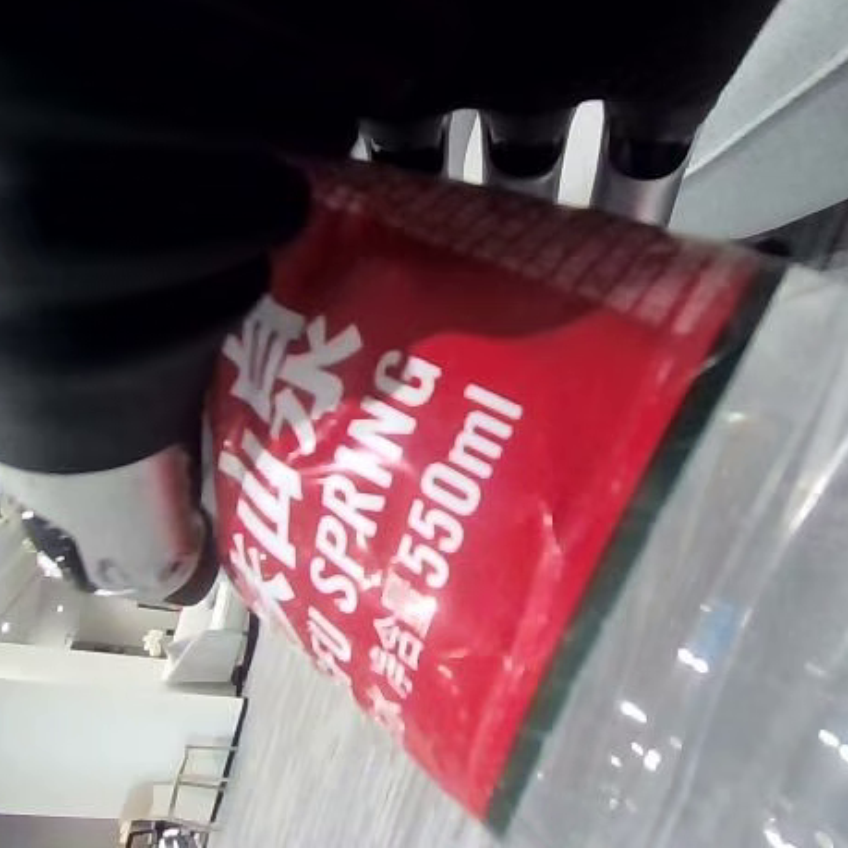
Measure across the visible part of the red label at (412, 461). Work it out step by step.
Actual size ≈ 6.8 cm
Edges: (314, 660), (540, 205)
Apparent size = √((540 − 314)² + (660 − 205)²) = 508 px
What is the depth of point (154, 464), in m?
0.071
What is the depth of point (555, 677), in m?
0.060
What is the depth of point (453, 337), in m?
0.067
